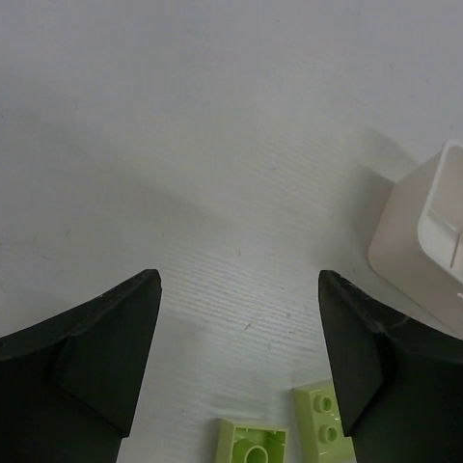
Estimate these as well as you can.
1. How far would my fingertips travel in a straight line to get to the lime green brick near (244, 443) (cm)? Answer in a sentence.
The Euclidean distance from the gripper fingertips to the lime green brick near (244, 443) is 9.9 cm.
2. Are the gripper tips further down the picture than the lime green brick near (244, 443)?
No.
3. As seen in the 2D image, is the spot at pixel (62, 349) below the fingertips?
Yes.
